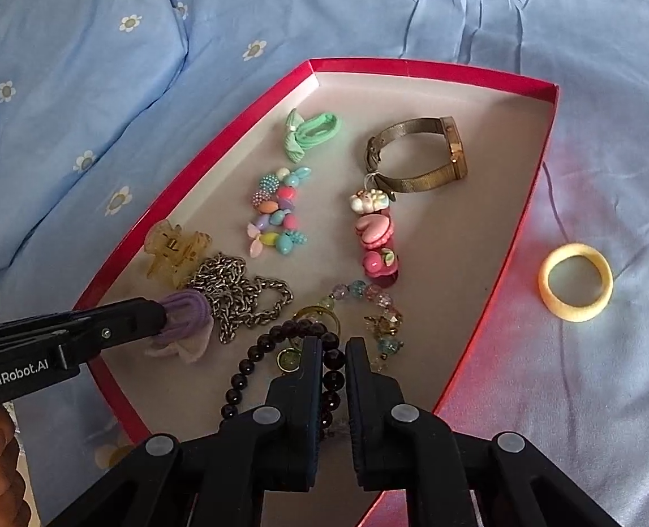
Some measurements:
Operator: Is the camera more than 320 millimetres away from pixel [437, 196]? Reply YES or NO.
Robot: NO
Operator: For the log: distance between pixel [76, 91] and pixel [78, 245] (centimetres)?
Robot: I'd say 37.5 centimetres.
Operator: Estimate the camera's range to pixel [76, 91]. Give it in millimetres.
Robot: 477 millimetres, roughly.
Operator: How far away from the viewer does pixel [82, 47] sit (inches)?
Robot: Approximately 18.9 inches.
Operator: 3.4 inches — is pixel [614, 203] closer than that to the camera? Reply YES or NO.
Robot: NO
